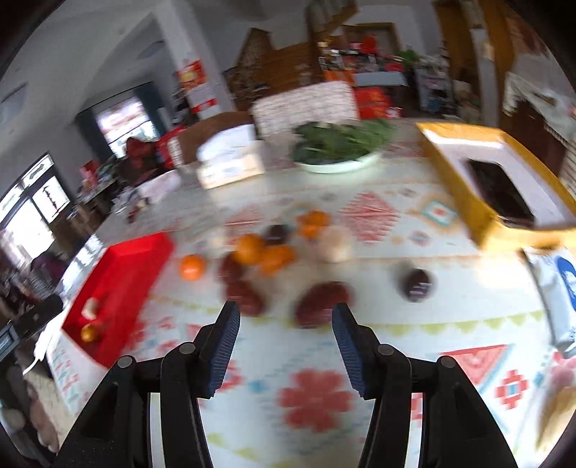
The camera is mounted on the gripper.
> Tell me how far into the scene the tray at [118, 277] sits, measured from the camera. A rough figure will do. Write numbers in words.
thirty-four centimetres
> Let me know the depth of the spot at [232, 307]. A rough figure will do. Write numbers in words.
eleven centimetres
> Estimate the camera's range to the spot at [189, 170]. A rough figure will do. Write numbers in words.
sixty-nine centimetres
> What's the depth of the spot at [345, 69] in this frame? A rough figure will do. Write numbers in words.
one hundred eighty-eight centimetres
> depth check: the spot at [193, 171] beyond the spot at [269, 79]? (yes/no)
no
